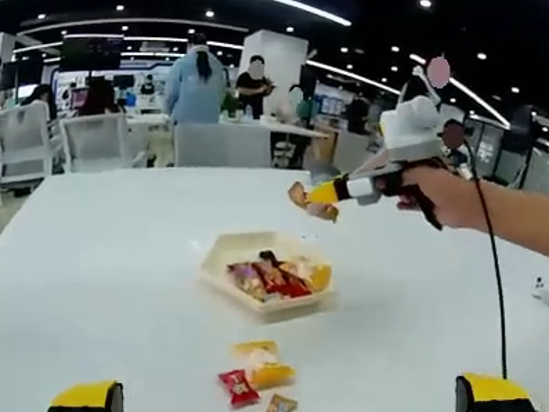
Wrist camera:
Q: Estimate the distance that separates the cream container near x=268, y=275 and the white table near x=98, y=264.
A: In the real scene, the cream container near x=268, y=275 and the white table near x=98, y=264 are separated by 0.288 meters, point to point.
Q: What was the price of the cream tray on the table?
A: The photo cannot show that.
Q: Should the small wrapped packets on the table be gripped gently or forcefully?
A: Gently
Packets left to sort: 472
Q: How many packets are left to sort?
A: 472 packets
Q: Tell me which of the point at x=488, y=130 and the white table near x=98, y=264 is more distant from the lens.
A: For the point at x=488, y=130 versus the white table near x=98, y=264, the deeper object is the point at x=488, y=130.
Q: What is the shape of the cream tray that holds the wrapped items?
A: Hexagonal
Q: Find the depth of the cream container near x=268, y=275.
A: Along the camera's viewing axis, the cream container near x=268, y=275 is 0.444 meters out.
